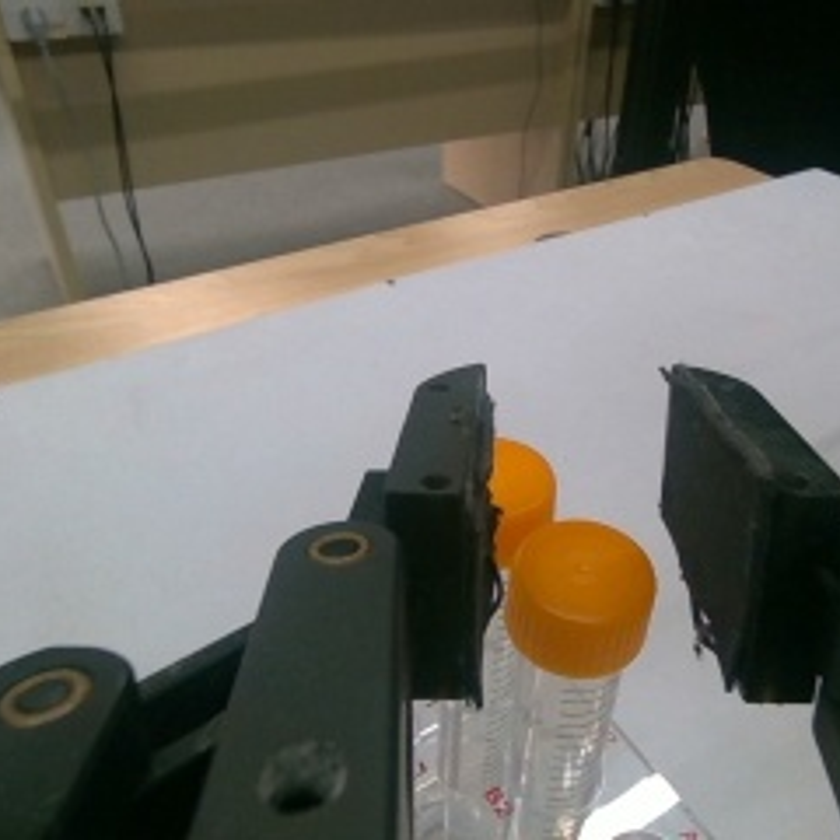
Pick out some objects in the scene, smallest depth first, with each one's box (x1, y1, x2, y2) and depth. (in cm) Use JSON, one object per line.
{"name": "plastic tube with orange cap", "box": [504, 518, 654, 840], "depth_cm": 10.3}
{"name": "plastic tube with orange cap", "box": [416, 438, 556, 840], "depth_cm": 14.2}

